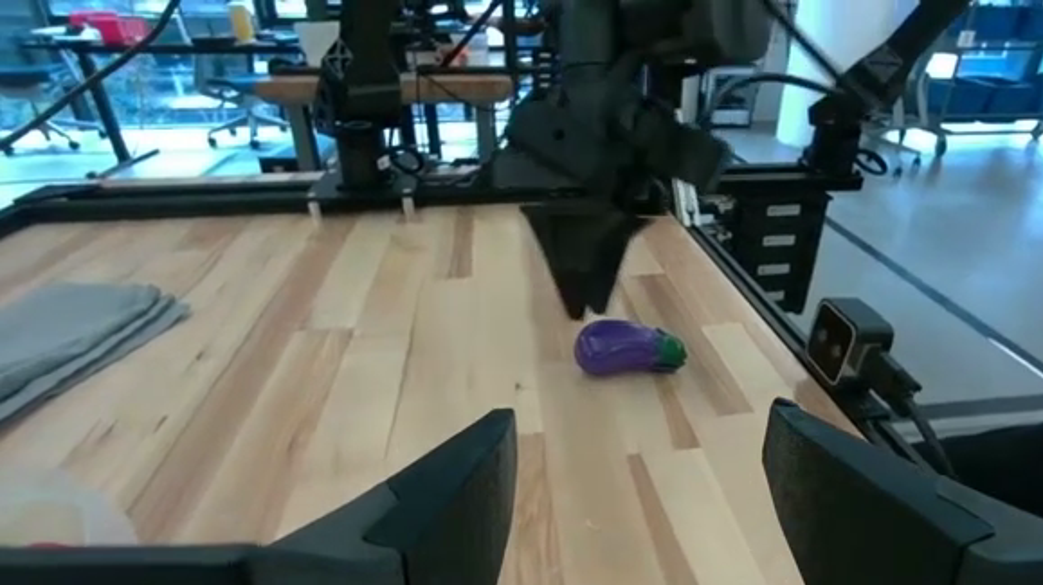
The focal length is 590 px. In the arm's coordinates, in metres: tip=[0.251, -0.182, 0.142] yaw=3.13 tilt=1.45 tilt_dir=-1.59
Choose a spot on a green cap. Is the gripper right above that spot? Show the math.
Green cap: at (667, 351)
Spot straight below the gripper: below the picture
Offset right in the picture: about 0.055 m
Offset up in the picture: about 0.260 m
Picture right, in the arm's axes = (cos(yaw), sin(yaw)) = (cos(3.13), sin(3.13)) = (-1.000, 0.012)
Picture up, in the arm's axes = (-sin(yaw), cos(yaw)) = (-0.012, -1.000)
Move = offset right * picture right + offset up * picture up = 0.055 * (-1.000, 0.012) + 0.260 * (-0.012, -1.000) = (-0.058, -0.259) m
Target = tip + move = (0.251, -0.182) + (-0.058, -0.259) = (0.193, -0.441) m
Distance to move = sqrt((-0.058)^2 + (-0.259)^2) = 0.265 m
Lined up (within 0.02 m)? 0.265 >= 0.02, so no
